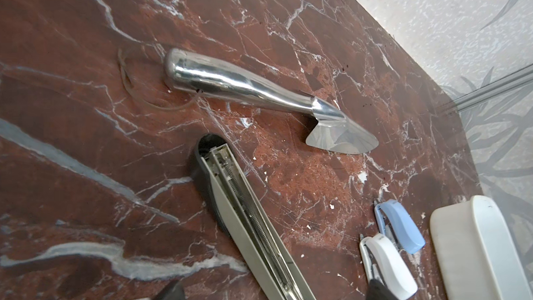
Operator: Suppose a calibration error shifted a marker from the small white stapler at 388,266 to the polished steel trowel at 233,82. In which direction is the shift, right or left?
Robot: left
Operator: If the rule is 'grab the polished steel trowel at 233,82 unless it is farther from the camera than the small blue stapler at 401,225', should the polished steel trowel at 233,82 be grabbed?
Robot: yes
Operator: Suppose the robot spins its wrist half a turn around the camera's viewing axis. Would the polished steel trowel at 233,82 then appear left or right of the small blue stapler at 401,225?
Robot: right
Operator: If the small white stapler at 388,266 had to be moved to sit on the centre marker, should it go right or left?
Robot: left
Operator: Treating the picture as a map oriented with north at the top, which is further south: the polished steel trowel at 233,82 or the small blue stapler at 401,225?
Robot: the small blue stapler
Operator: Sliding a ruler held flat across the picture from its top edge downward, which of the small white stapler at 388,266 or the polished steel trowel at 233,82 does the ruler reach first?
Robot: the polished steel trowel
